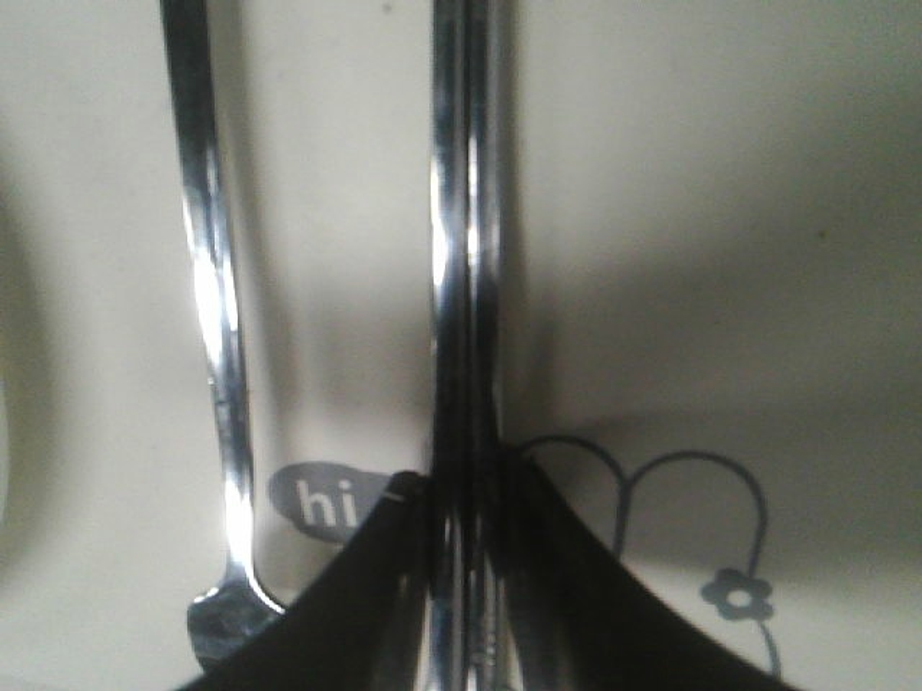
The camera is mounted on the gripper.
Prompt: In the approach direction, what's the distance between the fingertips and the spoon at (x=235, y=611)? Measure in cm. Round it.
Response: About 1 cm.

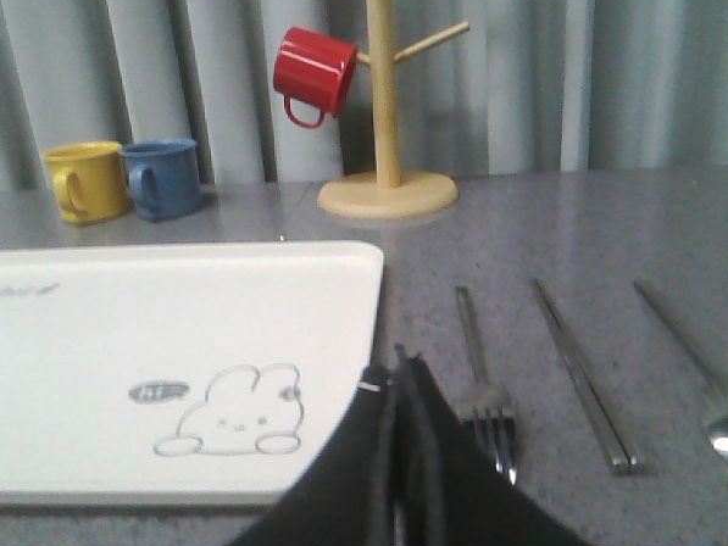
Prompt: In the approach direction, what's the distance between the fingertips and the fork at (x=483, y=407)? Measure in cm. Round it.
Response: About 14 cm.

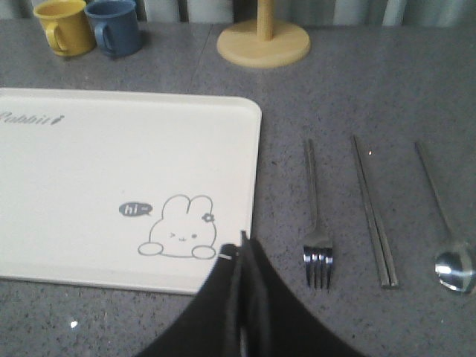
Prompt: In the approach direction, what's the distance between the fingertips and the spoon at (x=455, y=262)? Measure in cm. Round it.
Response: About 16 cm.

